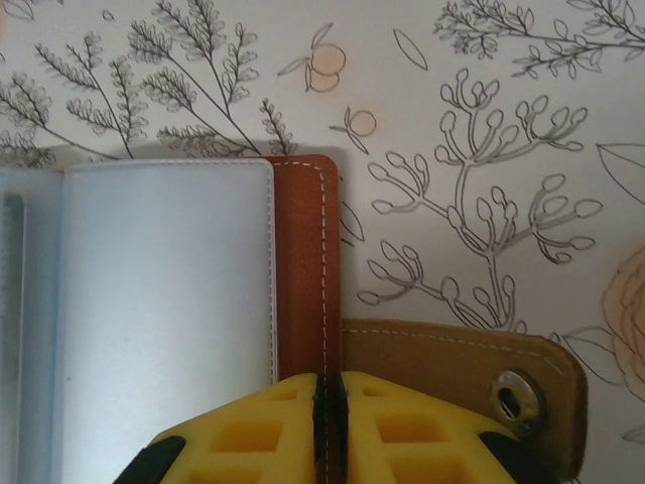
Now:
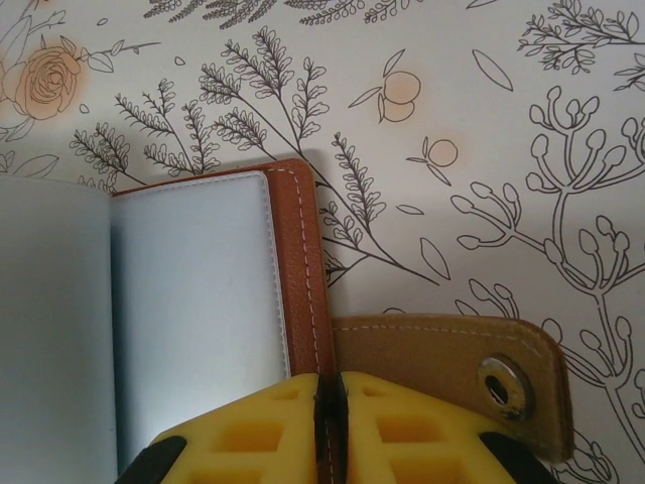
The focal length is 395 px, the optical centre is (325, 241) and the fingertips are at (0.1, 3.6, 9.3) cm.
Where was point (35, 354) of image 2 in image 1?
out of view
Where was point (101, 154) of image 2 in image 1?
[17, 106]
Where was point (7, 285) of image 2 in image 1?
out of view
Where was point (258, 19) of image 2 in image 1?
out of view
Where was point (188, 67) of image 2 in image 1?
[117, 22]
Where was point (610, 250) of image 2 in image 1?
[501, 217]
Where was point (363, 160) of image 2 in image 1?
[288, 127]
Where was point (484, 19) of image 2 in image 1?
[405, 2]
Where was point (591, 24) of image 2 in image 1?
[495, 15]
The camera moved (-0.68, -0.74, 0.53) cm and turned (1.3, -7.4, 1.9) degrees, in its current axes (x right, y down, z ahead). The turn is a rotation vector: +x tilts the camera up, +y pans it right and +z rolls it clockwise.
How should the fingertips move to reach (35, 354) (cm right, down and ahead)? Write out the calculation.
Match in image 1: out of view, so can't triangulate
Depth by eye: about 8.4 cm
Right of the camera = (x - centre x) * depth / focal length = (35 - 325) * 8.4 / 395 = -6.2 cm
Down from the camera = (y - centre y) * depth / focal length = (354 - 241) * 8.4 / 395 = 2.4 cm
From the fingertips = (right, down, depth) - fingertips = (-6.2, 2.4, 8.4) - (0.1, 3.6, 9.3) = (-6.3, -1.2, -0.9) cm
Between the fingers? no
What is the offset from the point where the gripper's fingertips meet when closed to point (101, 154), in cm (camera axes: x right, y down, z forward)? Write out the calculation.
Match in image 1: (17, 106)
Lens distortion: small
Without the rotation = (17, 106) rotated by (-1.3, 7.4, -1.9) degrees = (90, 135)
Disparity in y = 135 - 154 = -19 px
Pixels from centre = 135 - 241 = -106 px
Depth = (focal length * move down - pixels from centre * move ahead) / disparity = (395 * (-0.74) - (-106) * 0.53) / (-19) = (-292.3 - (-56.18)) / (-19) = -236.12 / (-19) = 12.4 cm
Right of the camera = (x - centre x) * depth / focal length = (101 - 325) * 12.4 / 395 = -7.0 cm
Down from the camera = (y - centre y) * depth / focal length = (154 - 241) * 12.4 / 395 = -2.7 cm
From the fingertips = (right, down, depth) - fingertips = (-7.0, -2.7, 12.4) - (0.1, 3.6, 9.3) = (-7.1, -6.3, 3.1) cm
Between the fingers? no
